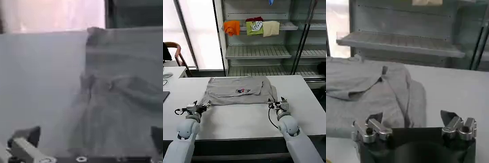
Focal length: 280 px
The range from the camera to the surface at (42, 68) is 37.8 centimetres.
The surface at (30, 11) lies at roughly 167.0 centimetres from the camera.
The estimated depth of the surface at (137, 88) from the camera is 31.3 centimetres.
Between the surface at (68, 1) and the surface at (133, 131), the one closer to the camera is the surface at (133, 131).
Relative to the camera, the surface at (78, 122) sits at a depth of 26.8 centimetres.
